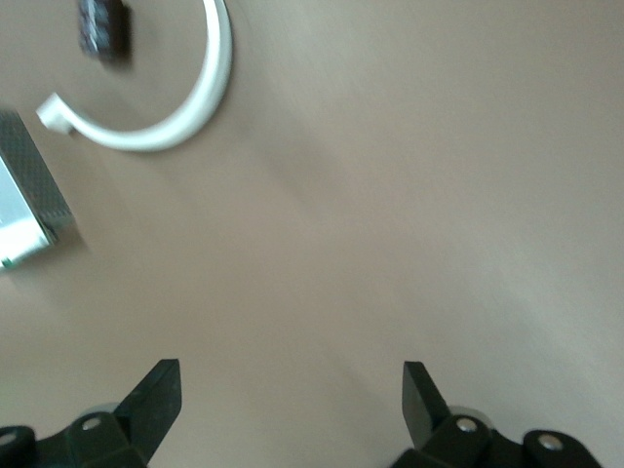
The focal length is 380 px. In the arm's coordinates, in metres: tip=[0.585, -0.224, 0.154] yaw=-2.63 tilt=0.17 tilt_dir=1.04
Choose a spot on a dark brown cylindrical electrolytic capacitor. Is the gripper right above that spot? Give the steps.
Dark brown cylindrical electrolytic capacitor: at (102, 19)
Spot straight below the gripper: (329, 279)
Offset right in the picture ≈ -0.169 m
Offset up in the picture ≈ 0.208 m
Picture right, in the arm's axes = (cos(yaw), sin(yaw)) = (cos(-2.63), sin(-2.63)) = (-0.872, -0.490)
Picture up, in the arm's axes = (-sin(yaw), cos(yaw)) = (0.490, -0.872)
Move = offset right × picture right + offset up × picture up = -0.169 × (-0.872, -0.490) + 0.208 × (0.490, -0.872) = (0.249, -0.099) m
New position = tip + move = (0.585, -0.224) + (0.249, -0.099) = (0.834, -0.323) m
Length of the move = √(0.249² + (-0.099)²) = 0.268 m
Lined up (within 0.02 m)? 0.268 ≥ 0.02, so no
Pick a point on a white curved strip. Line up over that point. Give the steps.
White curved strip: at (57, 116)
Spot straight below the gripper: (329, 279)
Offset right in the picture ≈ -0.228 m
Offset up in the picture ≈ 0.141 m
Picture right, in the arm's axes = (cos(yaw), sin(yaw)) = (cos(-2.63), sin(-2.63)) = (-0.872, -0.490)
Picture up, in the arm's axes = (-sin(yaw), cos(yaw)) = (0.490, -0.872)
Move = offset right × picture right + offset up × picture up = -0.228 × (-0.872, -0.490) + 0.141 × (0.490, -0.872) = (0.268, -0.011) m
New position = tip + move = (0.585, -0.224) + (0.268, -0.011) = (0.853, -0.235) m
Length of the move = √(0.268² + (-0.011)²) = 0.268 m
Lined up to begin with (within 0.02 m)? 0.268 ≥ 0.02, so no
